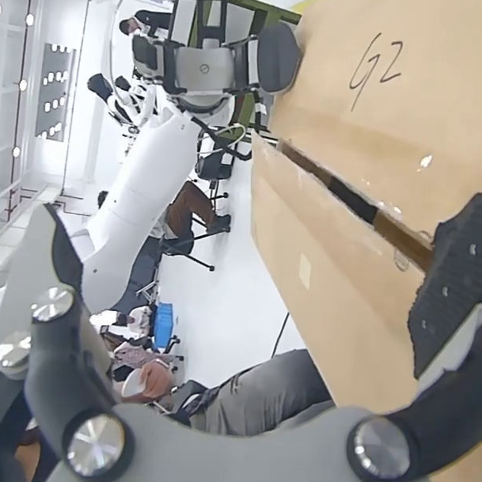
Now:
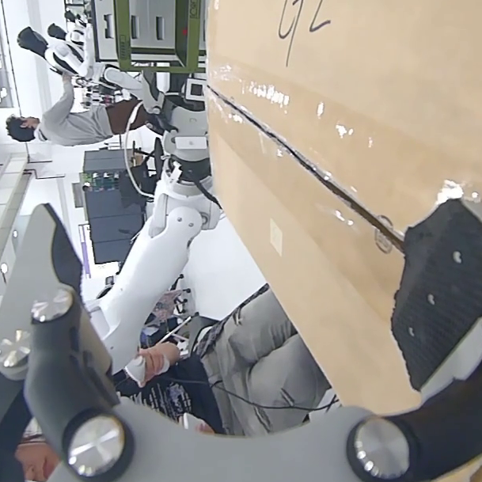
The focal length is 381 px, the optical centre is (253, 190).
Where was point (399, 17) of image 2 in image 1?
[466, 59]
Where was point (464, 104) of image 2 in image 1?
out of view
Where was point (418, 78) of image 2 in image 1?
[478, 104]
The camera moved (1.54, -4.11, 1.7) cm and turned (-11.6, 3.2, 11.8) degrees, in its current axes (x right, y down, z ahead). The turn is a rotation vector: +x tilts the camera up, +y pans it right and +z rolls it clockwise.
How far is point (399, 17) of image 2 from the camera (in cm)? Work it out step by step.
In image 1: (466, 59)
Lens distortion: too large to triangulate
Depth by eye ≈ 12.0 cm
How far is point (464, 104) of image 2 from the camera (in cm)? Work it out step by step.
In image 1: out of view, so can't triangulate
Depth by eye ≈ 10.1 cm
